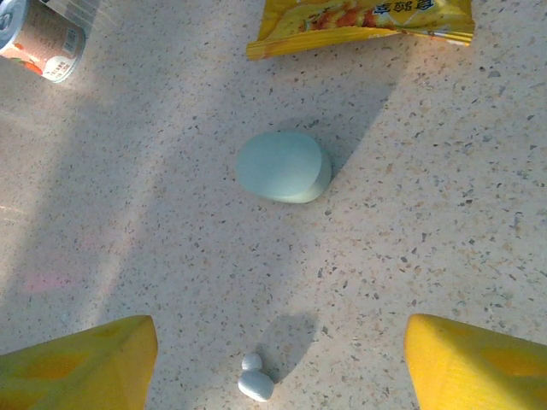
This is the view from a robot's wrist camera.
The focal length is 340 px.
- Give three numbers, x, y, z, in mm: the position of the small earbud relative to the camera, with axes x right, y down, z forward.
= -11, 98, 190
